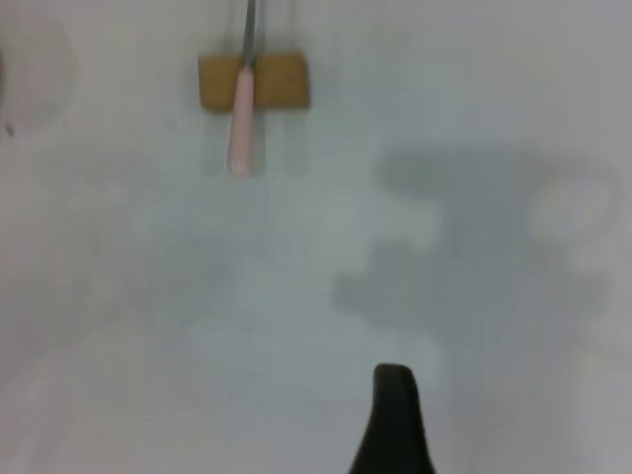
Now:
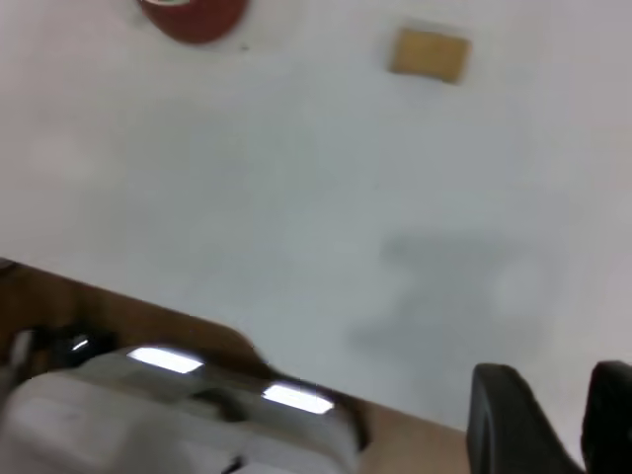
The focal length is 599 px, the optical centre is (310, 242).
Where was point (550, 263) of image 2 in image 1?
[497, 306]
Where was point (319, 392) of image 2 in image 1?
out of view
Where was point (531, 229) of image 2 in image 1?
[460, 268]
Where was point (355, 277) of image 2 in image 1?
[246, 389]
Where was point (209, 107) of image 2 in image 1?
out of view
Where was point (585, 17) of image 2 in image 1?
out of view
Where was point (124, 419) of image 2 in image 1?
out of view
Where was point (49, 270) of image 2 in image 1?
out of view
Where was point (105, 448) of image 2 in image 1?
out of view
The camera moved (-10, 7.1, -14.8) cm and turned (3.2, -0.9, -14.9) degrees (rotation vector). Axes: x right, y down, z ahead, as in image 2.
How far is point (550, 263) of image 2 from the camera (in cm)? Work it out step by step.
Same point in image 1: (497, 306)
Lens distortion: small
Corrected for the turn = (497, 306) rotated by (-3.2, 0.9, 14.9) degrees = (482, 388)
Disparity in y = 388 - 263 = 125 px
Pixels from centre = 388 - 242 = 146 px
Depth = (focal length * move down - pixels from centre * move ahead) / disparity = (599 * 7.1 - 146 * (-14.8)) / 125 = (4252.9 - (-2160.8)) / 125 = 6413.7 / 125 = 51.3 cm
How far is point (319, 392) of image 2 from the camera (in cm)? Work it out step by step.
Same point in image 1: out of view, so can't triangulate
Depth ~ 53.3 cm
